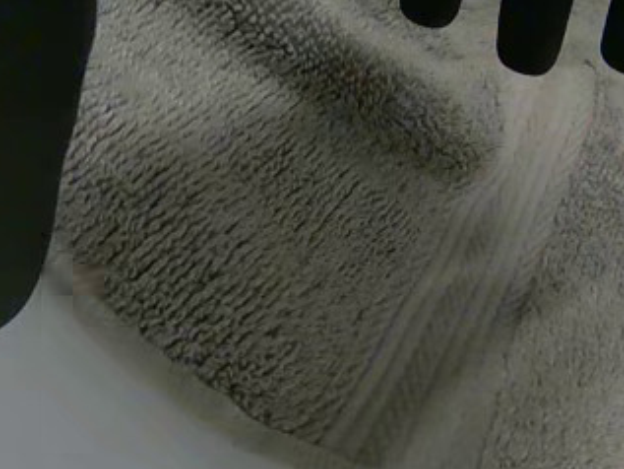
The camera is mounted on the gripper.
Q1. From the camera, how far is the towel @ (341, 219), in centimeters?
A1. ~18.4 cm.

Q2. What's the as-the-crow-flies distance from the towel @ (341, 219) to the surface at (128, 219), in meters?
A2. ~0.049 m.

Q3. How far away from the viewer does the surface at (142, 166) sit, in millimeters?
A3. ~167 mm.

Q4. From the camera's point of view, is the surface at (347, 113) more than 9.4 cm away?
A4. Yes.

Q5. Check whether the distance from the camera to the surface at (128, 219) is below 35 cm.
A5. Yes.

